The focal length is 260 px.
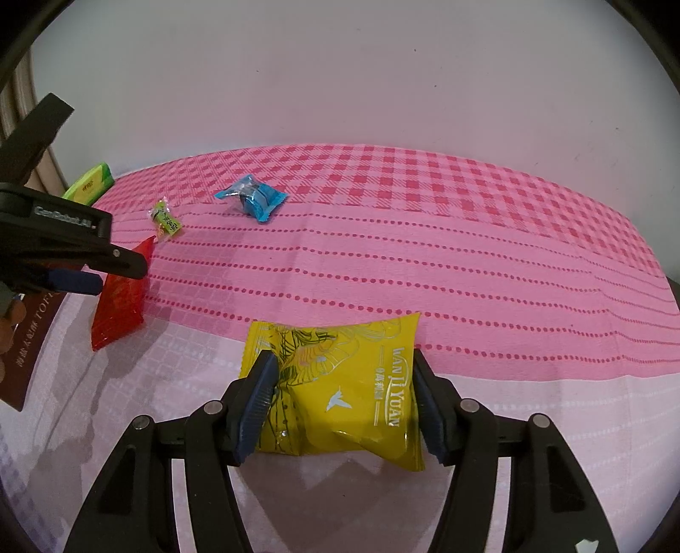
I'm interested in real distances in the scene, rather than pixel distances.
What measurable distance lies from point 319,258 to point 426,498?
6.00 inches

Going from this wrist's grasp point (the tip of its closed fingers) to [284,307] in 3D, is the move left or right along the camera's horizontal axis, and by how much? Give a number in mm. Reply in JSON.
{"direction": "left", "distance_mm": 32}

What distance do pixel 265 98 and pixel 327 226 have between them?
239mm

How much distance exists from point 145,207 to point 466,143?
0.42 metres

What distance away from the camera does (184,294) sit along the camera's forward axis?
0.536 ft

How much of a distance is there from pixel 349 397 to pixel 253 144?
37.2 cm

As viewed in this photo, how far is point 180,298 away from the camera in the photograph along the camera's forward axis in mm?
161

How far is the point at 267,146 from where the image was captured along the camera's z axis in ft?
1.06

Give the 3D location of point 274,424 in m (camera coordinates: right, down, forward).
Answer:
(-0.025, 0.055, 0.093)

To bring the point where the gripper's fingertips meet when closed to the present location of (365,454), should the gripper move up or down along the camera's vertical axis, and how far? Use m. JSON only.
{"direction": "down", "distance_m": 0.036}

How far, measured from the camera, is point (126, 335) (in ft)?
0.47

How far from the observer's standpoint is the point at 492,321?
0.436 ft

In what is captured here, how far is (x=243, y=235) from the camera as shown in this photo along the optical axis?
0.20 metres

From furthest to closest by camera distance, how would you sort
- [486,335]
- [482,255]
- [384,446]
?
[482,255] > [486,335] > [384,446]

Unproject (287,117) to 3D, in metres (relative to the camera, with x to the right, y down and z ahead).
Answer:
(-0.067, -0.228, 0.292)

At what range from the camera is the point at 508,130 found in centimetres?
22.4

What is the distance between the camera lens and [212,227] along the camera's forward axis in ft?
0.69

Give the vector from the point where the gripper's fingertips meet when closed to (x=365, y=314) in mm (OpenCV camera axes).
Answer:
(14, -22, 14)

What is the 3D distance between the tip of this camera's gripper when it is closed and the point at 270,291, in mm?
62

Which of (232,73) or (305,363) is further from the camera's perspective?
(232,73)

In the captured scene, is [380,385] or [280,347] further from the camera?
[280,347]

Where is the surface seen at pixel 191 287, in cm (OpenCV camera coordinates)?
(-10.5, 0.0, 16.7)

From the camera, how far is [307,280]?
0.16 metres

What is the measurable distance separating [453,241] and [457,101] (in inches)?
7.73

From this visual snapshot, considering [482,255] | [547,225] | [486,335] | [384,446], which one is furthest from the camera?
[547,225]

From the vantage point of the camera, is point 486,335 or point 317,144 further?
point 317,144
